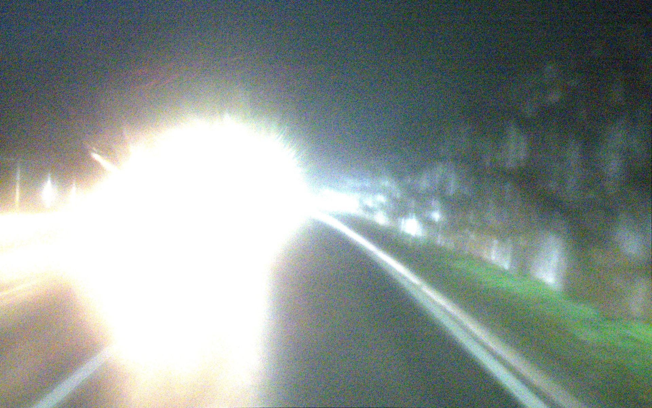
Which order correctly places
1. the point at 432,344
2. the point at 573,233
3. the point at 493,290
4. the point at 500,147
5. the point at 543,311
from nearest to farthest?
the point at 432,344 < the point at 543,311 < the point at 573,233 < the point at 493,290 < the point at 500,147

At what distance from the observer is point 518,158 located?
1864cm

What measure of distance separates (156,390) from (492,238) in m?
11.6

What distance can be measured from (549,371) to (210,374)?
2.69 metres

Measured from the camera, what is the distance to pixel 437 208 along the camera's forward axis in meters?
28.2

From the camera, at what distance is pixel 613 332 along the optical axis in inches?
404

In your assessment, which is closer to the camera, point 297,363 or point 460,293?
point 297,363

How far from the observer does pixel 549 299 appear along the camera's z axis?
43.6 ft

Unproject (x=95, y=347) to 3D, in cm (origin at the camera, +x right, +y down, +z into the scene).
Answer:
(-209, 134, 1064)

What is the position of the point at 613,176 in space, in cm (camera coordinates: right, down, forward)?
(302, -24, 1213)

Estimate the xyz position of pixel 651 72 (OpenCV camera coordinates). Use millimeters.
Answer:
(3278, -1261, 11655)

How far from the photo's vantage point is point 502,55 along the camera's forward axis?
4417 centimetres

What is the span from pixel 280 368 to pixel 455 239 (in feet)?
48.7

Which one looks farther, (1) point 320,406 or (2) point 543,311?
(2) point 543,311

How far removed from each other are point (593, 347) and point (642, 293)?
929mm

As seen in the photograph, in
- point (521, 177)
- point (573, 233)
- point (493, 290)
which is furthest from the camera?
point (521, 177)

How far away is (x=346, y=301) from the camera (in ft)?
50.6

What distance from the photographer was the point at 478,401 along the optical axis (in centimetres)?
830

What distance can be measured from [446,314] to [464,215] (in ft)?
31.2

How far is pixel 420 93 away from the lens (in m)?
64.8

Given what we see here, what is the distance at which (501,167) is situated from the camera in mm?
19798

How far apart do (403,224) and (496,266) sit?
17495 mm

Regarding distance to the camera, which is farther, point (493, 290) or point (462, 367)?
point (493, 290)
